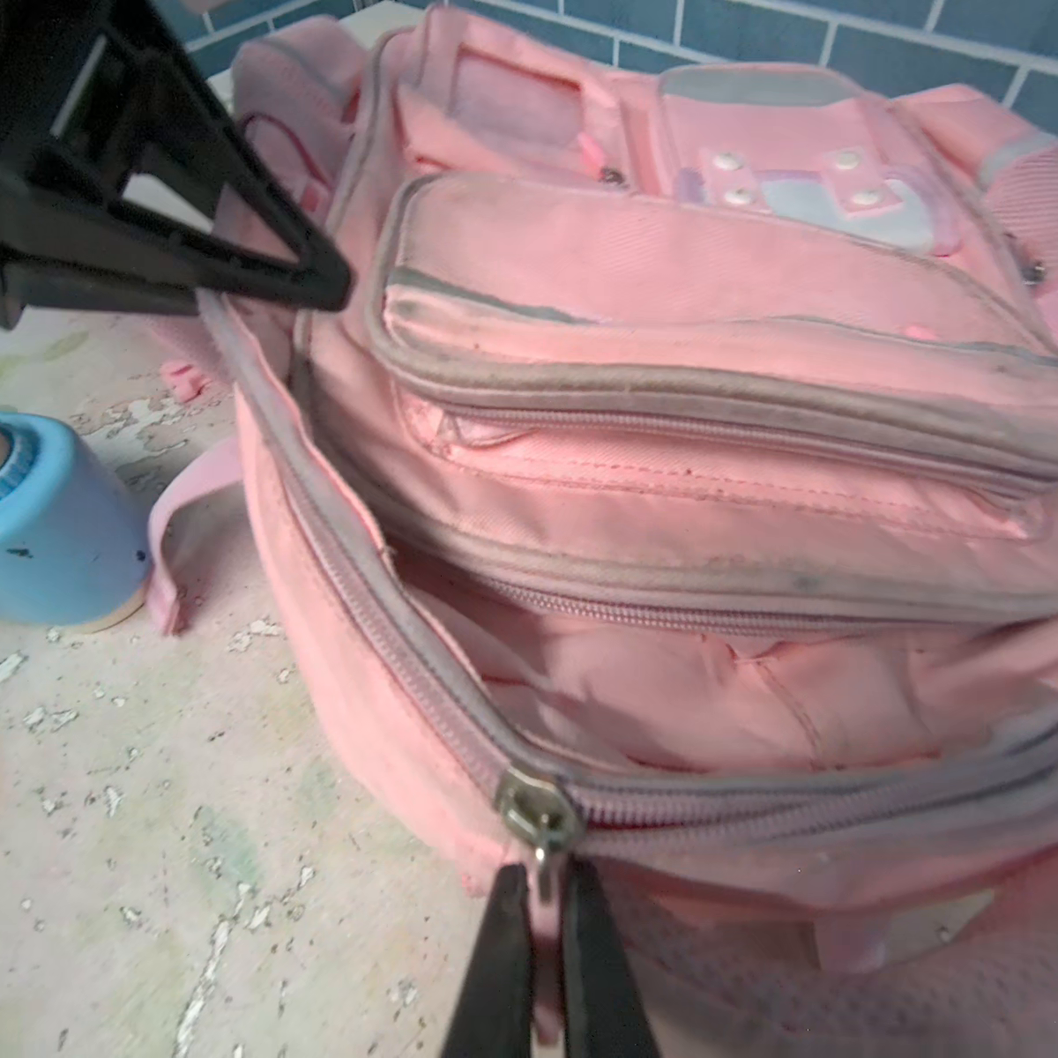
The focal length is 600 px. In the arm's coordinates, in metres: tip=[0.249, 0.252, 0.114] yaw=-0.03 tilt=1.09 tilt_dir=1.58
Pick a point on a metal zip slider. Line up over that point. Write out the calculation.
Metal zip slider: pixel (540, 813)
Where the gripper would land: (533, 894)
Offset right in the picture ≈ 0.002 m
Offset up in the picture ≈ 0.008 m
Picture right, in the arm's axes = (cos(yaw), sin(yaw)) = (cos(-0.03), sin(-0.03)) = (1.000, -0.030)
Picture up, in the arm's axes = (-sin(yaw), cos(yaw)) = (0.030, 1.000)
Move = offset right * picture right + offset up * picture up = 0.002 * (1.000, -0.030) + 0.008 * (0.030, 1.000) = (0.002, 0.008) m
New position = tip + move = (0.249, 0.252) + (0.002, 0.008) = (0.251, 0.260) m
Distance to move = sqrt(0.002^2 + 0.008^2) = 0.008 m
Already lined up (within 0.02 m)? 0.008 < 0.02, so yes
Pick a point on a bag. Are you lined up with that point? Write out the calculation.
Bag: pixel (716, 468)
Where the gripper would land: (533, 894)
Offset right in the picture ≈ 0.047 m
Offset up in the picture ≈ 0.093 m
Picture right, in the arm's axes = (cos(yaw), sin(yaw)) = (cos(-0.03), sin(-0.03)) = (1.000, -0.030)
Picture up, in the arm's axes = (-sin(yaw), cos(yaw)) = (0.030, 1.000)
Move = offset right * picture right + offset up * picture up = 0.047 * (1.000, -0.030) + 0.093 * (0.030, 1.000) = (0.050, 0.092) m
New position = tip + move = (0.249, 0.252) + (0.050, 0.092) = (0.299, 0.344) m
Distance to move = sqrt(0.050^2 + 0.092^2) = 0.105 m
Lined up (within 0.02 m)? 0.105 >= 0.02, so no
